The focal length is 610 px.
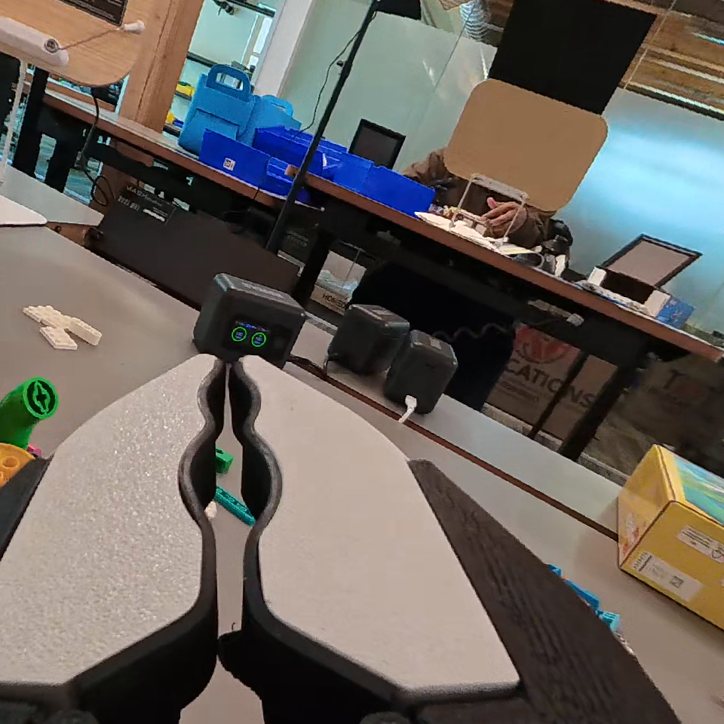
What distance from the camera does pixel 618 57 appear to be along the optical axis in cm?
154.4

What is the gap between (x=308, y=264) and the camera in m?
2.19

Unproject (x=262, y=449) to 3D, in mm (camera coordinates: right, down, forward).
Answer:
(-16, 14, 96)

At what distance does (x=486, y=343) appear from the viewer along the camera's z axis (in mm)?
2111

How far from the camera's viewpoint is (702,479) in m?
0.55

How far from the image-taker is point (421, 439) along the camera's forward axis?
529 mm

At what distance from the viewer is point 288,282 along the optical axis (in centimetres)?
68.3

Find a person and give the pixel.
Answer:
(501, 212)

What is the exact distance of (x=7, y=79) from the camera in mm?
808

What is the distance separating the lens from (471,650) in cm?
7.0

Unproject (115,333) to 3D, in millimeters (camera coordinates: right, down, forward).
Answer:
(-183, -21, 426)

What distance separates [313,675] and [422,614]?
0.049 feet
